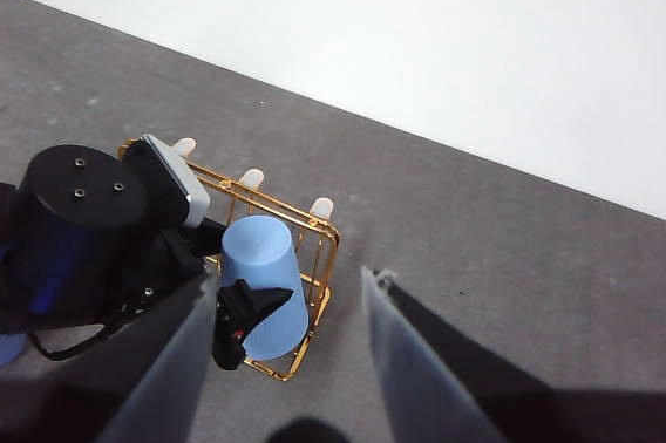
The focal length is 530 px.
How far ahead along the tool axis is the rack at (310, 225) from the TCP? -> roughly 0.333 m
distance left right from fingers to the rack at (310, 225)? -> right by 0.009 m
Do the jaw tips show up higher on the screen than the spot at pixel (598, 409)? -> yes
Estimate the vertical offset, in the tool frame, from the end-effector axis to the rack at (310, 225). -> down by 0.141 m
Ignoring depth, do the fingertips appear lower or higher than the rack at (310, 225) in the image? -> lower
